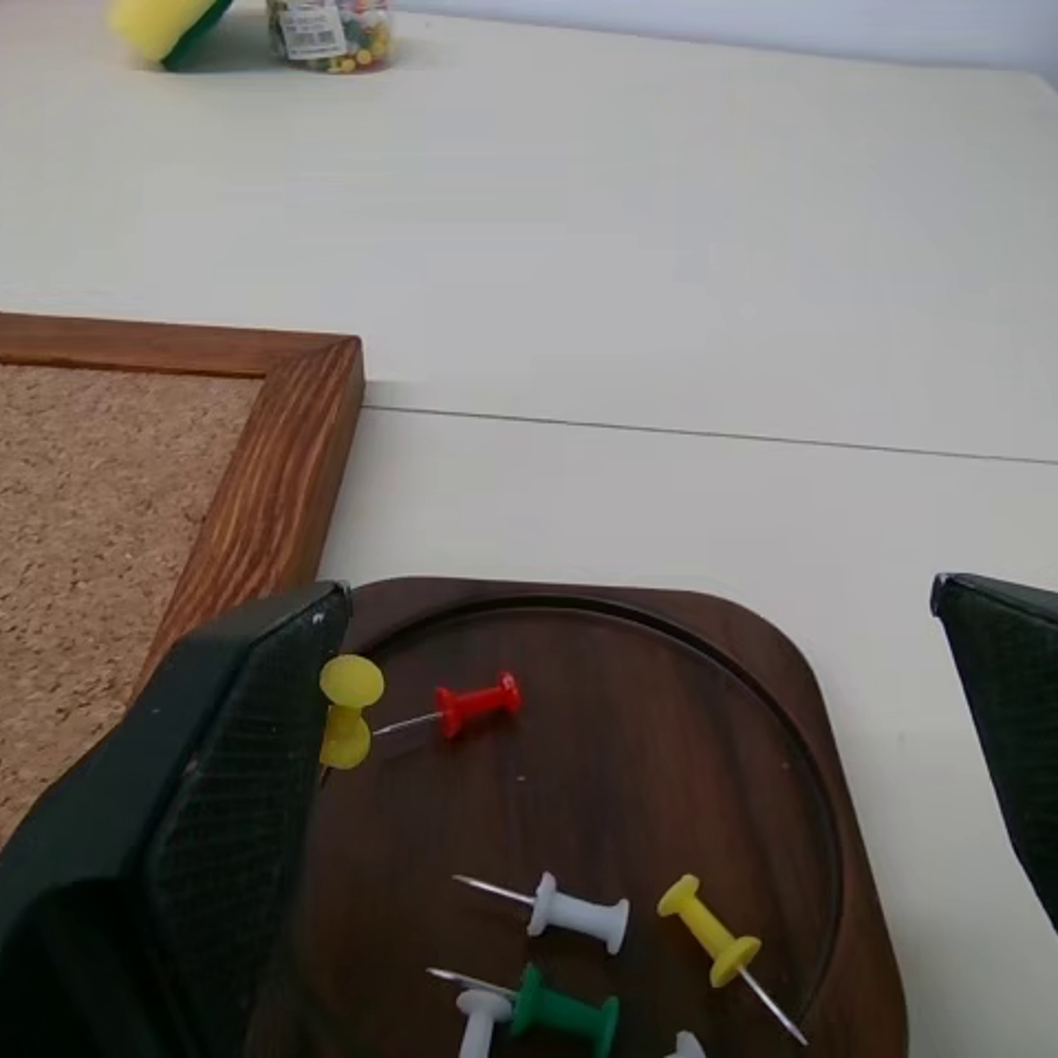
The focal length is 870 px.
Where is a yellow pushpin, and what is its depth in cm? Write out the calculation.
Location: (353, 684)
Endpoints: (351, 655), (351, 768)
Span in the image = 768 - 655 = 113 px
Actual span ≈ 1.3 cm
Depth = focal length · actual span / span in the image = 870 · 1.3 / 113 = 10.0 cm
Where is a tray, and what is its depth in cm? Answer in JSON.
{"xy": [666, 750], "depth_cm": 14.0}
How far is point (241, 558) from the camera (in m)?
0.153
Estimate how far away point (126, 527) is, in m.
0.158
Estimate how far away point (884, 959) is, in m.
0.115
